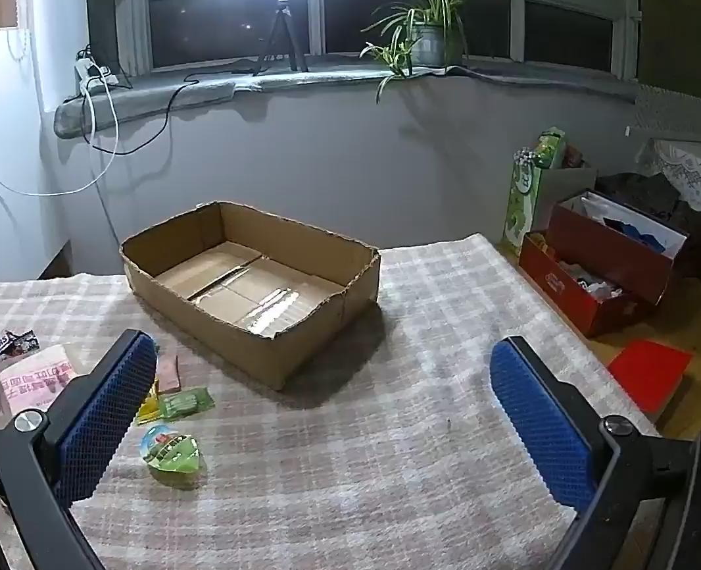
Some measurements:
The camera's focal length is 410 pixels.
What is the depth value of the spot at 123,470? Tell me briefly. The spot at 123,470 sits 24.6cm from the camera.
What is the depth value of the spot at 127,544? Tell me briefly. The spot at 127,544 sits 19.8cm from the camera.
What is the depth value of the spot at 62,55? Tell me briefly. The spot at 62,55 sits 66.8cm from the camera.
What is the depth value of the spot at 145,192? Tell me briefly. The spot at 145,192 sits 78.9cm from the camera.
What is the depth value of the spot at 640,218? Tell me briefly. The spot at 640,218 sits 75.1cm from the camera.
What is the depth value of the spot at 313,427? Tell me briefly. The spot at 313,427 sits 29.9cm from the camera.
